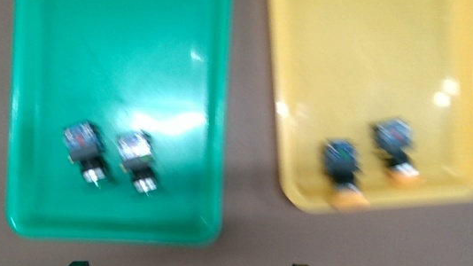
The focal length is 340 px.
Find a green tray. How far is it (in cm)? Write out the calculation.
Location: (120, 39)
Edge pixels: (12, 93), (224, 103)
Size in the image = √((224 - 12)² + (103 - 93)²) = 212 px
Physical size ≈ 25.0 cm
Depth = focal length · physical size / size in the image = 340 · 25.0 / 212 = 40.1 cm
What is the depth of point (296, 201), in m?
0.419
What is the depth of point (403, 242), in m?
0.450
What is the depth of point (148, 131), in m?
0.432
